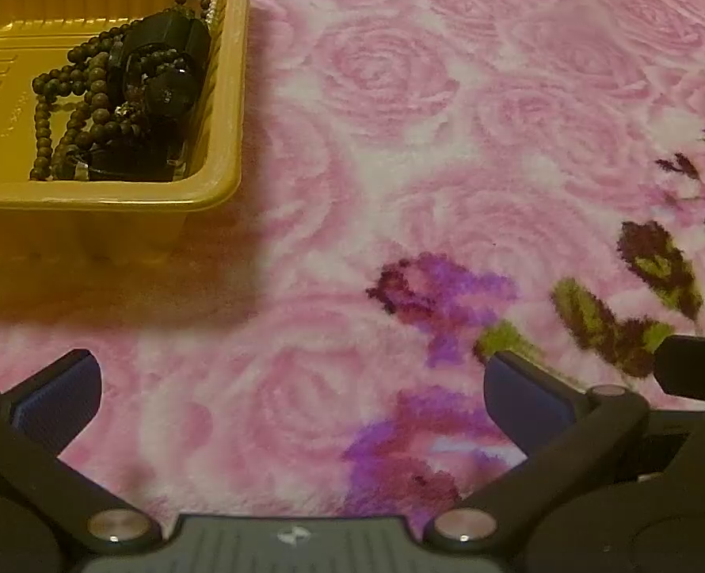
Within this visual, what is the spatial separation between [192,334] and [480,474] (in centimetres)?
11.2

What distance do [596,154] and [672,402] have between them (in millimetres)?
154

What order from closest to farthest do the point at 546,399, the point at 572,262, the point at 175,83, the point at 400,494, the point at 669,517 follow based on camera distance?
1. the point at 669,517
2. the point at 546,399
3. the point at 400,494
4. the point at 175,83
5. the point at 572,262

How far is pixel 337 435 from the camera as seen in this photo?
0.191 meters

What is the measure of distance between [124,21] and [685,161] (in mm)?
370

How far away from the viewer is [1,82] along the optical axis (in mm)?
288

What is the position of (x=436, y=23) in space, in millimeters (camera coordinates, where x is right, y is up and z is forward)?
(61, 181, 379)

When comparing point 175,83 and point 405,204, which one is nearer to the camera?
point 175,83

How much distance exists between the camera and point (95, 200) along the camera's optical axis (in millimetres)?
168

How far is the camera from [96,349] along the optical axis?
199 millimetres

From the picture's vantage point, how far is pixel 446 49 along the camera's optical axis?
1.176 ft

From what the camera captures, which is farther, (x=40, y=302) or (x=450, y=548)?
(x=40, y=302)

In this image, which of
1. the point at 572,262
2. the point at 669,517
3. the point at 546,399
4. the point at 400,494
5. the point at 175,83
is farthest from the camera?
the point at 572,262

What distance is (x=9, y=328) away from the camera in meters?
0.198

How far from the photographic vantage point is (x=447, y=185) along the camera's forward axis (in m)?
0.277

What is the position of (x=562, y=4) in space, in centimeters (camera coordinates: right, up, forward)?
(18.0, 22.5, 42.5)

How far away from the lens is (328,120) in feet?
0.977

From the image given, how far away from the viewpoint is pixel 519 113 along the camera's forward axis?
32.0 cm

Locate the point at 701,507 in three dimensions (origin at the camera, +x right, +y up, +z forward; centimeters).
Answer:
(4.2, -2.8, 5.9)

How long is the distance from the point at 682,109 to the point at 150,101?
1.103ft

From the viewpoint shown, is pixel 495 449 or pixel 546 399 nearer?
pixel 546 399

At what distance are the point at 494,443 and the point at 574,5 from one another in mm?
390

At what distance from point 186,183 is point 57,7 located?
0.259 m
